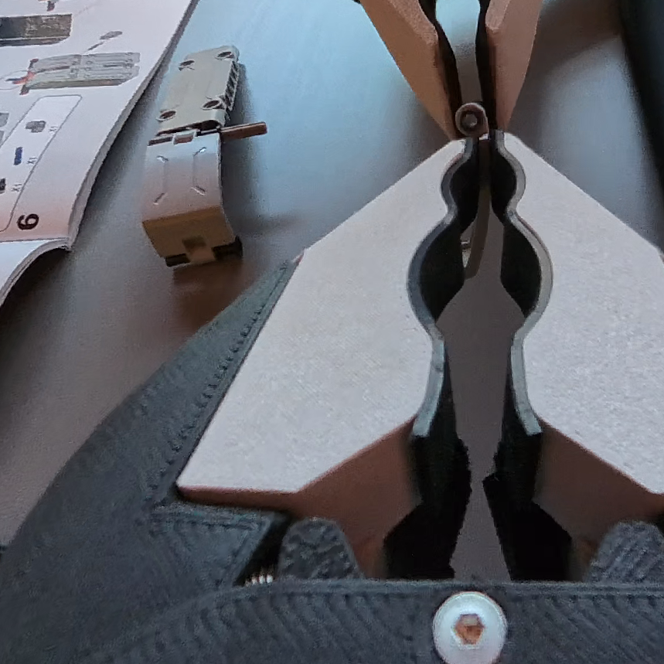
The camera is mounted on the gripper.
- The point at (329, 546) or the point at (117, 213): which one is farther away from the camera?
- The point at (117, 213)
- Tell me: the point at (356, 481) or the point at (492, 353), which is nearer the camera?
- The point at (356, 481)
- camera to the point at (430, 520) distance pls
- 16.9 cm
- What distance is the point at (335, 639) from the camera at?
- 5.8 cm
